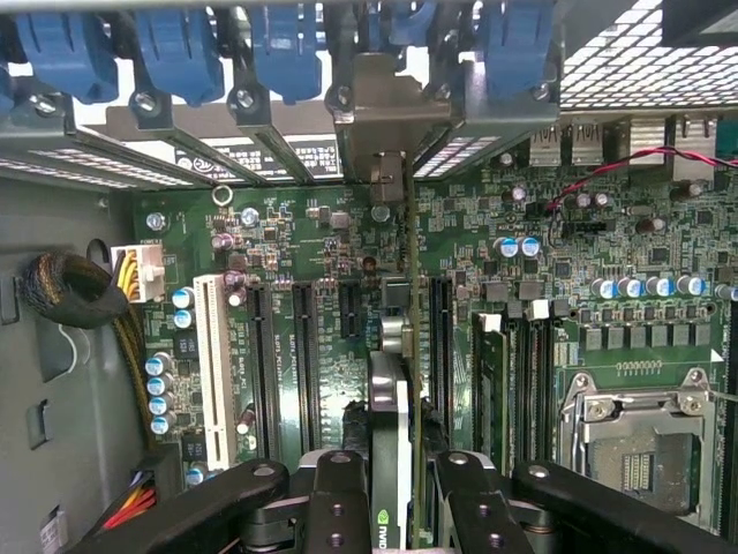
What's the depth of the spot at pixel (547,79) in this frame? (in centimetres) 9.2 cm.
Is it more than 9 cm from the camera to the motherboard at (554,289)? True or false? True.
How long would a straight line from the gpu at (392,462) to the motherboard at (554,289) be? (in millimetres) 119 mm.
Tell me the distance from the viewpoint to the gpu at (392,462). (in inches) 5.3 in.
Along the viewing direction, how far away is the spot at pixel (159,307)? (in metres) 0.204 m.
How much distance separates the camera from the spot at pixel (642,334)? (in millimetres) 211 mm.
